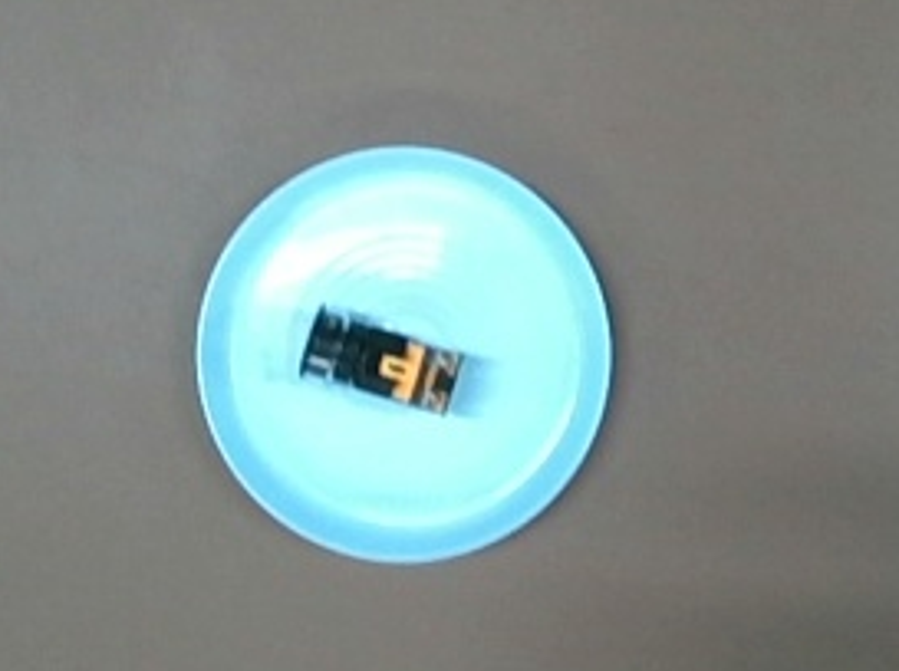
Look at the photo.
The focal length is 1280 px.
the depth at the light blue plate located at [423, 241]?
The light blue plate located at [423, 241] sits about 58.4 centimetres away.
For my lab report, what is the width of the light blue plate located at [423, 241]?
Just about 18.7 centimetres.
